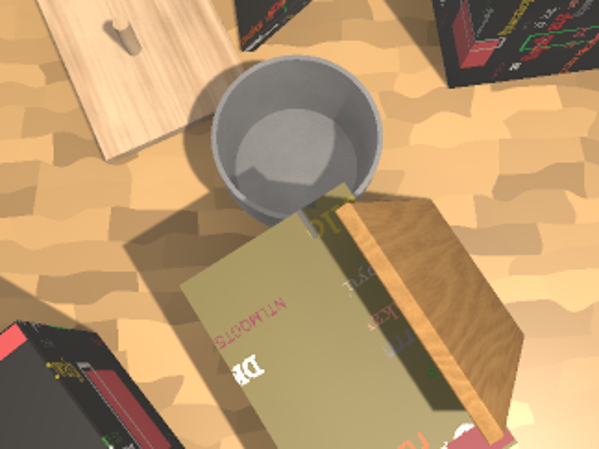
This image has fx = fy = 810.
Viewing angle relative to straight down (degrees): 10
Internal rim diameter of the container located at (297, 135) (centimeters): 6.5
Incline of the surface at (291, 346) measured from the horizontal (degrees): 0
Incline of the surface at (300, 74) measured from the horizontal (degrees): 88
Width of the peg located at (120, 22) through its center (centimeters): 0.7
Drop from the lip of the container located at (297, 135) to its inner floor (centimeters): 5.3
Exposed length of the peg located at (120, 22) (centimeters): 3.1
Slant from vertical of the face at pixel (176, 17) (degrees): 90
